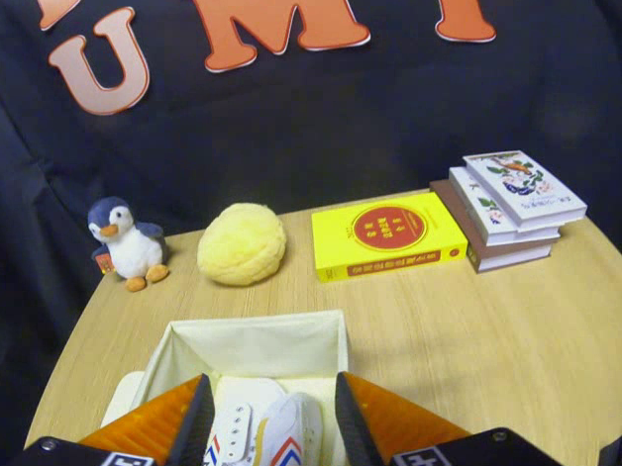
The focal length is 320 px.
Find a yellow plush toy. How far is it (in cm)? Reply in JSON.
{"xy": [244, 238], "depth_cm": 54.6}
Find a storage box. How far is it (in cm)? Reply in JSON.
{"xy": [287, 347], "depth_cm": 33.1}
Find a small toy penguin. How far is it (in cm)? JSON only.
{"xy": [134, 243], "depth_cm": 64.6}
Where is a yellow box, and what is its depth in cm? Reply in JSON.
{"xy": [389, 233], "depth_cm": 53.9}
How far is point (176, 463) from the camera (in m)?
0.072
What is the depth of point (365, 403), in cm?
10.9
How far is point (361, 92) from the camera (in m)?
0.614
